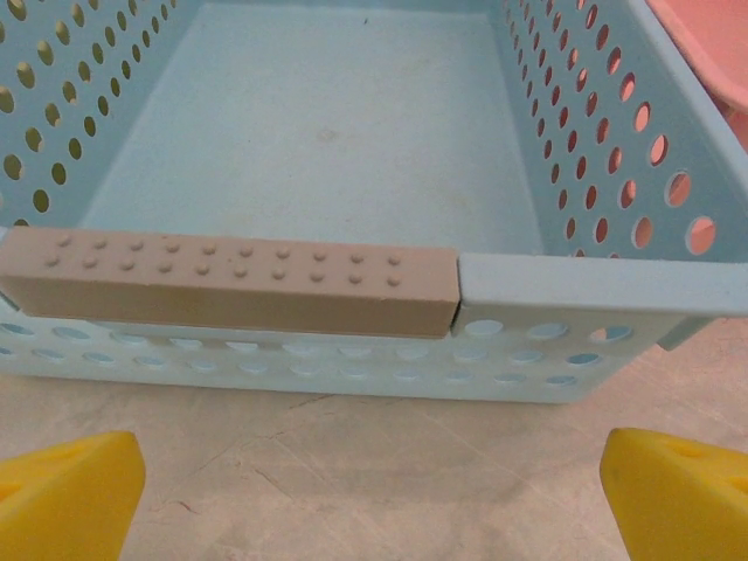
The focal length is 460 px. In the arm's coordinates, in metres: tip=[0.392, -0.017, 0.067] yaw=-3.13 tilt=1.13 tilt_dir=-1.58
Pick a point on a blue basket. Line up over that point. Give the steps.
Blue basket: at (528, 134)
Spot straight below the gripper: (364, 511)
Gap right in the picture ≈ 0.078 m
Gap up in the picture ≈ 0.157 m
Picture right, in the arm's axes = (cos(yaw), sin(yaw)) = (cos(-3.13), sin(-3.13)) = (-1.000, -0.012)
Picture up, in the arm's axes = (-sin(yaw), cos(yaw)) = (0.012, -1.000)
Move = gap right × picture right + gap up × picture up = 0.078 × (-1.000, -0.012) + 0.157 × (0.012, -1.000) = (-0.076, -0.158) m
Goal = tip + move = (0.392, -0.017) + (-0.076, -0.158) = (0.316, -0.175) m
Distance to move = √((-0.076)² + (-0.158)²) = 0.175 m
Lined up before moving (within 0.02 m)? 0.175 ≥ 0.02, so no
